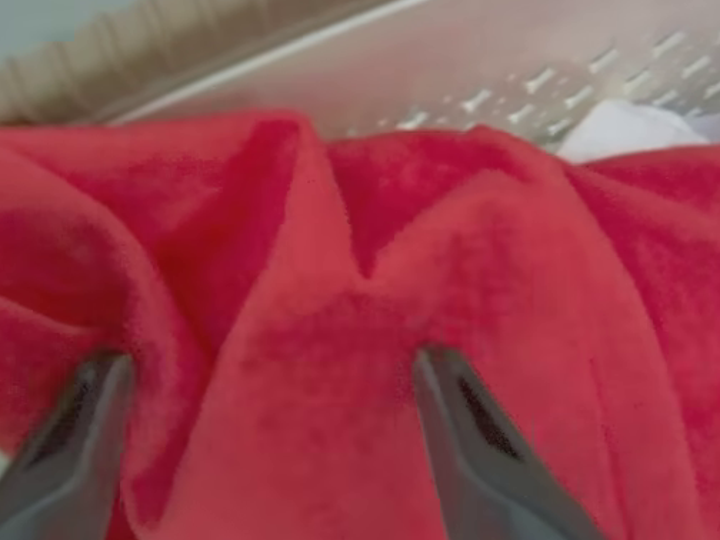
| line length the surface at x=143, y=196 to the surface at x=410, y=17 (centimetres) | 4.7 |
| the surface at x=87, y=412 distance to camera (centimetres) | 8.5 |
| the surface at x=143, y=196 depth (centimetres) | 10.2 |
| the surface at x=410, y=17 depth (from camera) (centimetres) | 10.5 |
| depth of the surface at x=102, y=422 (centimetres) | 8.5 |
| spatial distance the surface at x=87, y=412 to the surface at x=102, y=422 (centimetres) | 0.2 |
